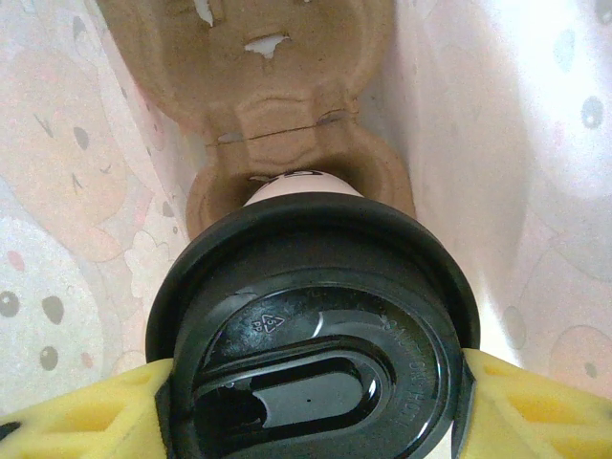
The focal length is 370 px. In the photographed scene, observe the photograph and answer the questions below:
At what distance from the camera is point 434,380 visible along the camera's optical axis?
8.4 cm

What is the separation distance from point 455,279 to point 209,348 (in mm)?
61

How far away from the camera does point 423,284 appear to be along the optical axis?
0.084m

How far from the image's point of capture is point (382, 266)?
0.262 ft

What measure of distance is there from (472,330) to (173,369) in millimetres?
75

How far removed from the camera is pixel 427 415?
87 millimetres

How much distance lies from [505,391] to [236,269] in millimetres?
59

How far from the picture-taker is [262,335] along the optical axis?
0.260 ft

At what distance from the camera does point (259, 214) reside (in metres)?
0.085

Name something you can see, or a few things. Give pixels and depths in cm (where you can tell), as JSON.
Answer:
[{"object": "brown moulded-pulp cup carrier", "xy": [287, 57]}, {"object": "black-lidded paper-cup takeout coffee", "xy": [306, 287], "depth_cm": 7.6}]

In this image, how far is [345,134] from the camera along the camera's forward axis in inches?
6.50

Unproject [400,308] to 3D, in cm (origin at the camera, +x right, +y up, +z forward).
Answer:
(1.9, -1.7, 7.9)

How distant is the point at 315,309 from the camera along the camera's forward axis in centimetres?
7.8

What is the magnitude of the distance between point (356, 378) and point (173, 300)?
4.7cm

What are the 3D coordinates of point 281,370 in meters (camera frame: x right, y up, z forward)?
(-0.006, -0.031, 0.082)

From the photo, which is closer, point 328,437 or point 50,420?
point 50,420
